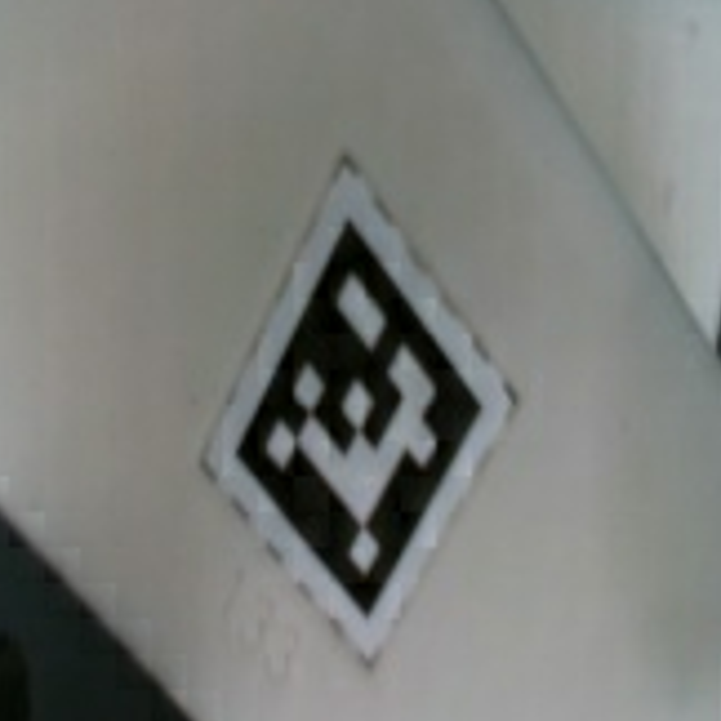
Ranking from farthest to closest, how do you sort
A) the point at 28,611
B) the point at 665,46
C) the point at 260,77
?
the point at 28,611, the point at 665,46, the point at 260,77

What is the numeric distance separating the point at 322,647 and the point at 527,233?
35 millimetres

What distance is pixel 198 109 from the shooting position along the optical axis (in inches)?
2.67

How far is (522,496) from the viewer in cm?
7.9

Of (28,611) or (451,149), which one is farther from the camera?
(28,611)

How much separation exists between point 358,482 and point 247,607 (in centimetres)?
1.5

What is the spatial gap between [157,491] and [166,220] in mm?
17

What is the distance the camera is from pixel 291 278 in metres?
0.07

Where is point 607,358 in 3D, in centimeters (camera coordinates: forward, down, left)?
(7.7, 0.0, -2.7)

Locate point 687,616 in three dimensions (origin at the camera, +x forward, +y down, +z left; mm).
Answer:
(84, 17, -38)

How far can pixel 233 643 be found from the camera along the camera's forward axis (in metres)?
0.08

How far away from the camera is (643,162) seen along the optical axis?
0.10 metres

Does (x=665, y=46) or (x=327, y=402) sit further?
(x=665, y=46)

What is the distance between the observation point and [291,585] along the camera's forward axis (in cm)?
8.0

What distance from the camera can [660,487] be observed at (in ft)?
0.26

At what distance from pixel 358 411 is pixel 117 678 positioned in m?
0.23

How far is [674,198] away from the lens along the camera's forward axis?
10.7 cm

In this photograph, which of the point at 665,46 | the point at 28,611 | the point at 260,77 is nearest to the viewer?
the point at 260,77

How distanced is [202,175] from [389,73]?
1.9 cm

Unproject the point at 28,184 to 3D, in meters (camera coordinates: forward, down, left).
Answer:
(0.068, -0.010, 0.033)

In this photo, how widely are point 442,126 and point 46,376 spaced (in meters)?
0.04

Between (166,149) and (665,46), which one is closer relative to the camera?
(166,149)

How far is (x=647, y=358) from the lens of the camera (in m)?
0.08
